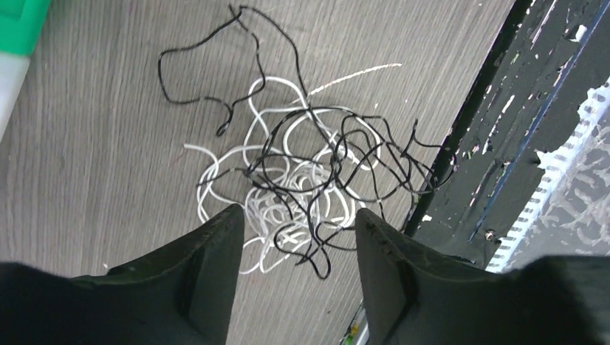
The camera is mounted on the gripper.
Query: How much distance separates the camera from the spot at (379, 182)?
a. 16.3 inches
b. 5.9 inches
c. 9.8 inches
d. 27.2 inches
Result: c.
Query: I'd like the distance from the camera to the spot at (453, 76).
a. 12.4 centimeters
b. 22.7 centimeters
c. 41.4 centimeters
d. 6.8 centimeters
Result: b.
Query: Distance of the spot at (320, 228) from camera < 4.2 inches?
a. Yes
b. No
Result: b.
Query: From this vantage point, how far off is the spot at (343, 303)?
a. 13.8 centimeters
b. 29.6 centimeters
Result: b.
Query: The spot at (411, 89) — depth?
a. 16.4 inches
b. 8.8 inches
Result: b.
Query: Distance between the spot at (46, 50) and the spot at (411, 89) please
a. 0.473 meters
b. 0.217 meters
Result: b.
